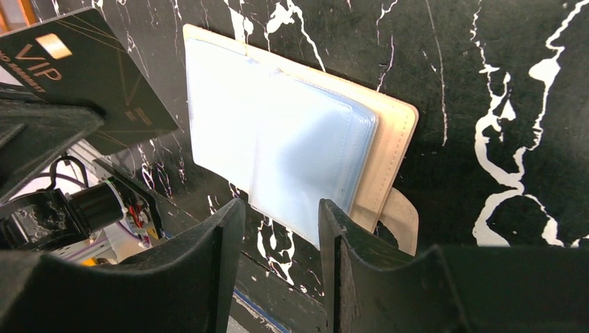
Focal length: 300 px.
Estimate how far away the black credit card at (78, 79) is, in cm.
15.6
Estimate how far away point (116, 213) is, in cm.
43.2
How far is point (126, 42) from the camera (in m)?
0.266
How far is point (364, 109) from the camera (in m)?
0.130
